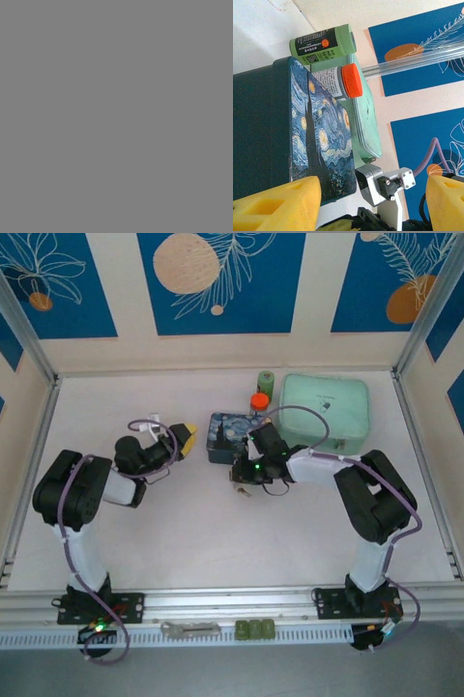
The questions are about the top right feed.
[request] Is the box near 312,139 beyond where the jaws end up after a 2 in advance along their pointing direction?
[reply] yes
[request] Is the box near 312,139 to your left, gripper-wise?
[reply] yes
